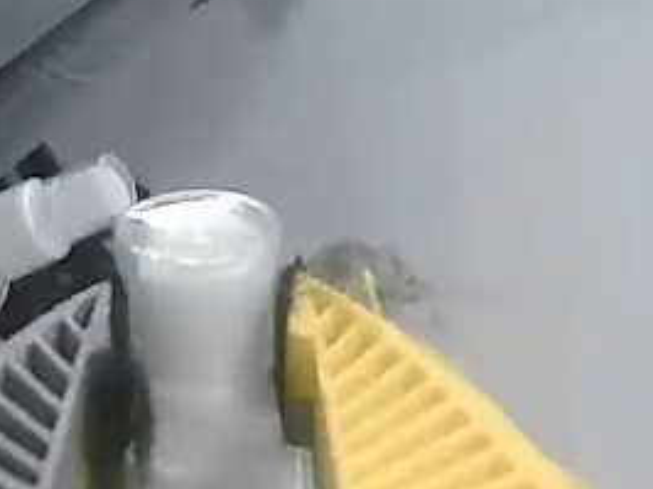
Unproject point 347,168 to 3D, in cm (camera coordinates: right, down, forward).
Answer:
(2.9, -10.6, 155.7)

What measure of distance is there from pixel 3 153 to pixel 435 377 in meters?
0.681

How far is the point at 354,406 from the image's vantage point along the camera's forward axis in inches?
4.42

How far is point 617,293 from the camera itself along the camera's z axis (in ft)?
3.903

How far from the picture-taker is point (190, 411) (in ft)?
0.425

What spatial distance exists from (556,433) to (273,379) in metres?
1.039

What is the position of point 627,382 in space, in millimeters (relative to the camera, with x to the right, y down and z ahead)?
(293, 132, 1119)

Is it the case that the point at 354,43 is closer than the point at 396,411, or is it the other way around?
the point at 396,411

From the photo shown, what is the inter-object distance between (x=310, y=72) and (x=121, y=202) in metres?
1.430

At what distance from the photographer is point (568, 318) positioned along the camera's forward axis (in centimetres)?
120.8

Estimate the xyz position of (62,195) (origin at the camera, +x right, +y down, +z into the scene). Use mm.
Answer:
(-73, -14, 307)

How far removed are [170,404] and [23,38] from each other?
634 millimetres

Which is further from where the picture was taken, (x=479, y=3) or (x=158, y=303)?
(x=479, y=3)

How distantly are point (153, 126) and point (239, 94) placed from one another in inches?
6.77

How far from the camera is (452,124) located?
149.5 centimetres

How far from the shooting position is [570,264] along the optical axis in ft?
4.102

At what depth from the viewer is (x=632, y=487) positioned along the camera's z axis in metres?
1.053

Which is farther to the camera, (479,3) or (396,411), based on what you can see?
(479,3)

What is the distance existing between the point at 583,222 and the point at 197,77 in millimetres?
798

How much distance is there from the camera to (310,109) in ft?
5.476

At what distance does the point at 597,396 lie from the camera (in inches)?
44.41
